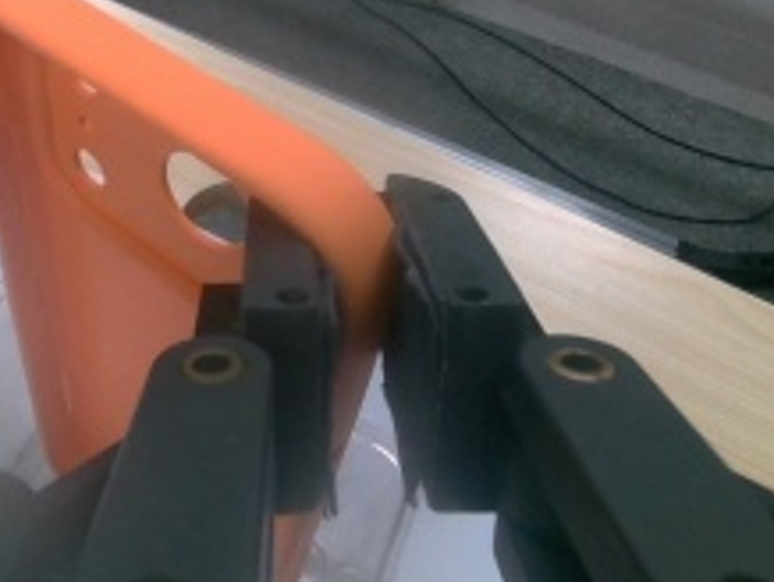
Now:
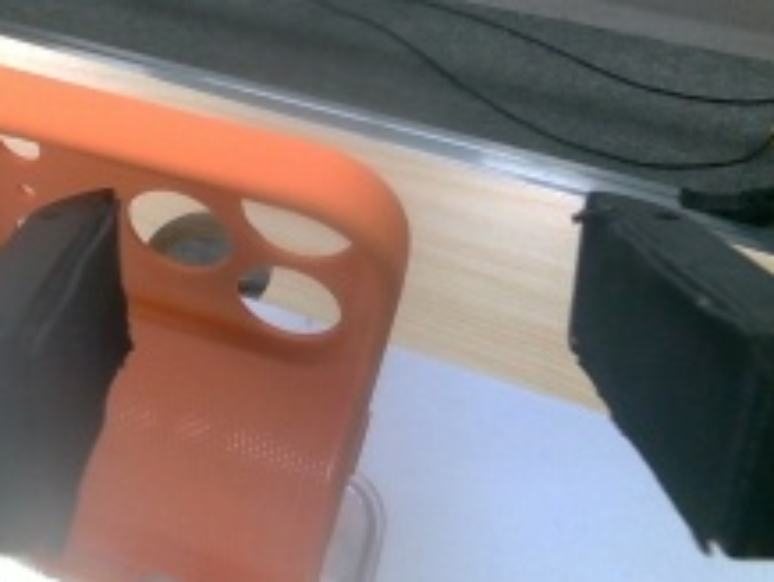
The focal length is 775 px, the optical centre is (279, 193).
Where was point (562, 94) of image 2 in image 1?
[578, 129]
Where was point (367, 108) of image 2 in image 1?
[384, 112]
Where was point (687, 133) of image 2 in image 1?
[693, 186]
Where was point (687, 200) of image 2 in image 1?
[683, 252]
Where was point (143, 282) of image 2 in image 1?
moved
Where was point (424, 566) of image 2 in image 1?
[423, 548]
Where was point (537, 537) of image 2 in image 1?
hidden
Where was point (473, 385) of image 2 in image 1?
hidden
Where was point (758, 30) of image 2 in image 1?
out of view
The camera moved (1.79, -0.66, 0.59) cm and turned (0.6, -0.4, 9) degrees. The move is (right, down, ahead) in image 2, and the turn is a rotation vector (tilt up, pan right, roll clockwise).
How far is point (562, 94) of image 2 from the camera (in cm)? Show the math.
Match in image 1: (578, 129)
Lens distortion: small
Without the rotation = (578, 129) rotated by (-0.6, 0.4, -9) degrees = (571, 91)
Parallax in x = 571 − 562 = 9 px, too small to triangulate
Depth by eye ≈ 136.5 cm
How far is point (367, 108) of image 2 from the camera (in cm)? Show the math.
Match in image 1: (384, 112)
Lens distortion: small
Without the rotation = (384, 112) rotated by (-0.6, 0.4, -9) degrees = (376, 104)
Parallax in x = 376 − 367 = 9 px, too small to triangulate
Depth by eye ≈ 133.2 cm
